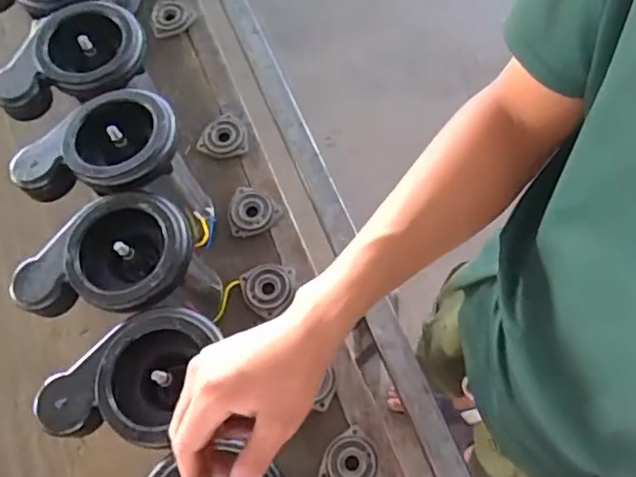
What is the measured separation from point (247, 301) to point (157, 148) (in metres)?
0.23

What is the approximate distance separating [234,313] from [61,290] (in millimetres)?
214

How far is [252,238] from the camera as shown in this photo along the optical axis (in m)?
0.76

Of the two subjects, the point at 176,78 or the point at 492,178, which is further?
the point at 176,78

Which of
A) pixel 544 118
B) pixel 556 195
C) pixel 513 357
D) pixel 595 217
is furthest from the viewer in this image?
pixel 513 357

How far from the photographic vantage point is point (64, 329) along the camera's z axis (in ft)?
2.41

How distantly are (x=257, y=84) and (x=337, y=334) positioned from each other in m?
0.57

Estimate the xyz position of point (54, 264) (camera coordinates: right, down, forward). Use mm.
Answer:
(-254, 25, 569)

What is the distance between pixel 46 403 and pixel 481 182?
1.385 ft

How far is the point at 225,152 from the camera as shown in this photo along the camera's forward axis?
809 mm

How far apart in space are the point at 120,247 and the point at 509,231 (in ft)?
1.18

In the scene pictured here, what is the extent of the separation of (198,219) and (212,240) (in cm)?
3.5

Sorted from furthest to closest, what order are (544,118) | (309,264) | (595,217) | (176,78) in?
(176,78) > (309,264) > (544,118) > (595,217)

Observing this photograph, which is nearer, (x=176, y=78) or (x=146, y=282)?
(x=146, y=282)

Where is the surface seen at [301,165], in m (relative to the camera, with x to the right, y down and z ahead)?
(-0.023, -0.103, 0.806)

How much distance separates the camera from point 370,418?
651mm

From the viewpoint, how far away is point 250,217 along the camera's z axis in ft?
2.50

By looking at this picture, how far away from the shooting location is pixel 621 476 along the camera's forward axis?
39.1cm

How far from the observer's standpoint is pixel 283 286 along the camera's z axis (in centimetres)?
70.4

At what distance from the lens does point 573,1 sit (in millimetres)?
341

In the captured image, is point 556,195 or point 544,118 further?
point 544,118

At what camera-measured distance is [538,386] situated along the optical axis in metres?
0.47

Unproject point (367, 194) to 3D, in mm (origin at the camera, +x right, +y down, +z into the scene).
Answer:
(190, -168, 2184)
